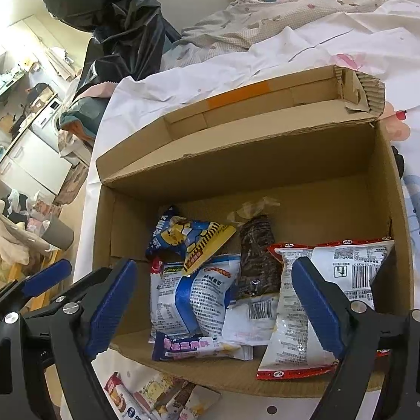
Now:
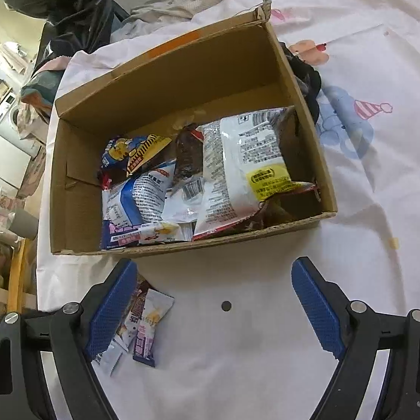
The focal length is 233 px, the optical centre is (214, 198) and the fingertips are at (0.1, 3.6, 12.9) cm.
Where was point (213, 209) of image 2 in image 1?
[286, 356]
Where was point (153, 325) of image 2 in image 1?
[196, 416]
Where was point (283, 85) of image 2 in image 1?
[381, 195]
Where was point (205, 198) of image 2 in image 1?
[276, 337]
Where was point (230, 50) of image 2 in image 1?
[326, 145]
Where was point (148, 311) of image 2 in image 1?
[193, 404]
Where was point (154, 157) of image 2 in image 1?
[216, 252]
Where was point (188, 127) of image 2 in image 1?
[258, 221]
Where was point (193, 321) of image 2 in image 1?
[236, 419]
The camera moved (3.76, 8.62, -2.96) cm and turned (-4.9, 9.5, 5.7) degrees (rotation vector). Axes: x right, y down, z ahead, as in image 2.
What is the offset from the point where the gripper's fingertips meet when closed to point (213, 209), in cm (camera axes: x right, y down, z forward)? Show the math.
Match in image 1: (286, 356)
Lens distortion: too large to triangulate
Depth ≈ 17.5 cm
Right of the camera = (x − centre x) × depth ÷ focal length = (213 − 214) × 17.5 ÷ 233 = -0.1 cm
Down from the camera = (y − centre y) × depth ÷ focal length = (209 − 198) × 17.5 ÷ 233 = 0.8 cm
From the fingertips = (right, down, depth) − fingertips = (-0.1, 0.8, 17.5) − (0.1, 3.6, 12.9) = (-0.2, -2.8, 4.6) cm
Between the fingers? no
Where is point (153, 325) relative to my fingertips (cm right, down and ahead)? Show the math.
Match in image 1: (196, 416)
Lens distortion: too large to triangulate
Depth ≈ 20.8 cm
Right of the camera ≈ -6.2 cm
Down from the camera ≈ 13.0 cm
From the fingertips = (right, down, depth) − fingertips = (-6.2, 13.0, 20.8) − (0.1, 3.6, 12.9) = (-6.3, 9.4, 7.9) cm
Between the fingers? no
